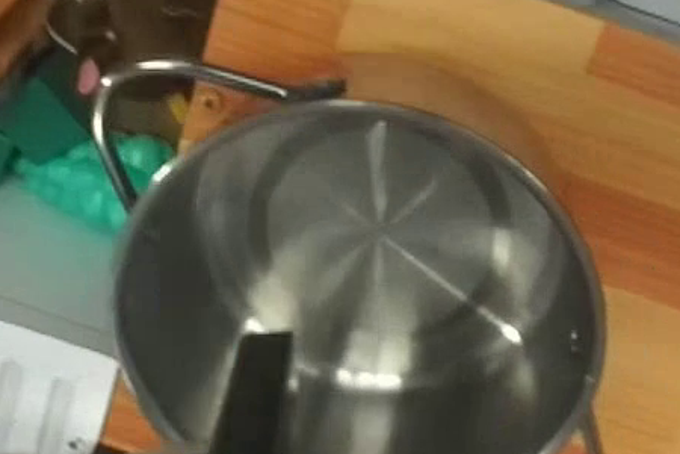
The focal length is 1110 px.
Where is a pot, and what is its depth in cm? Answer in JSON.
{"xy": [383, 248], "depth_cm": 34.9}
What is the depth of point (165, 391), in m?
0.327
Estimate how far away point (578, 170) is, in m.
0.355
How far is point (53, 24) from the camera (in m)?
0.432
